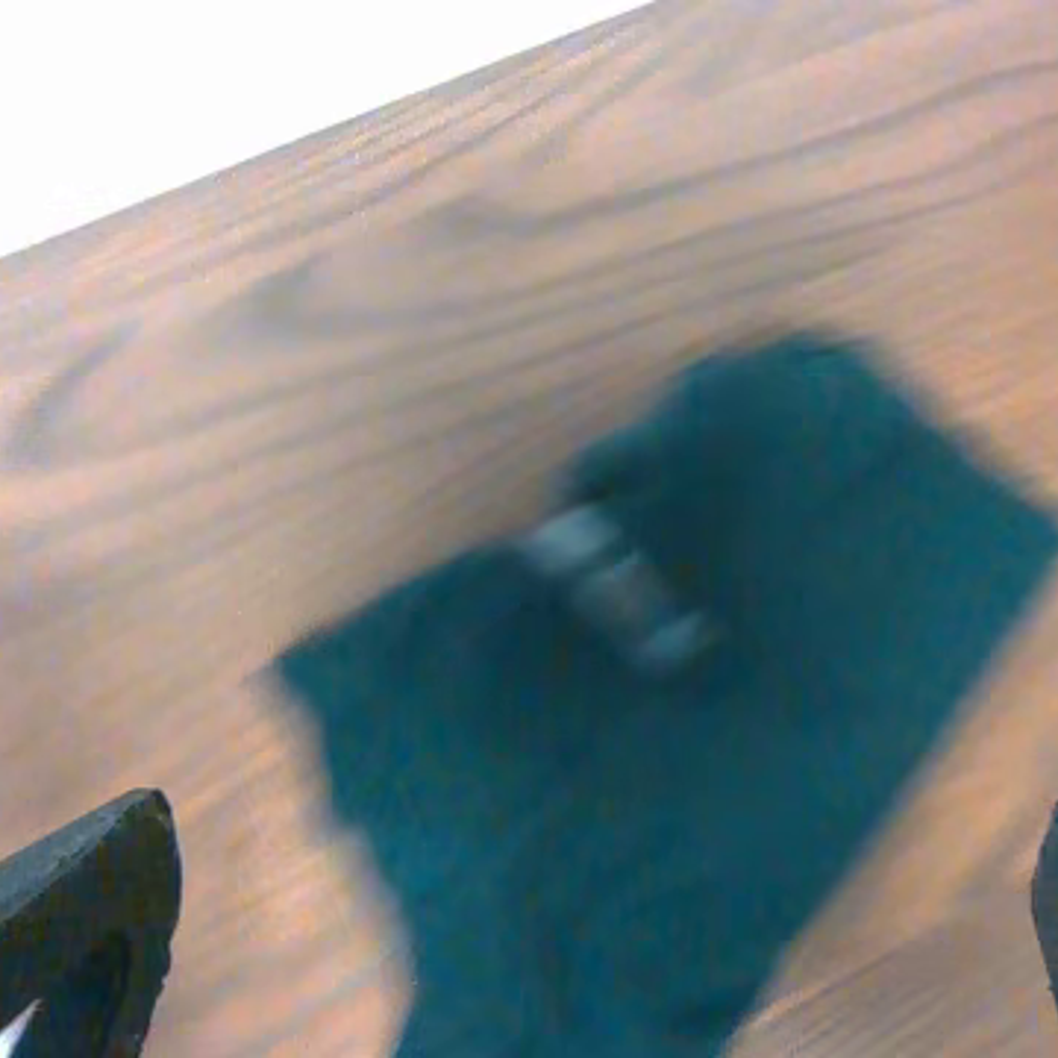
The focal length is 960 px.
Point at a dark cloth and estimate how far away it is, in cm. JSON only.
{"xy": [674, 706], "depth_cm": 27.0}
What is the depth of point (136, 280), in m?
0.35
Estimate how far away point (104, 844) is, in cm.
8.3
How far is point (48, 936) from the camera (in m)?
0.07
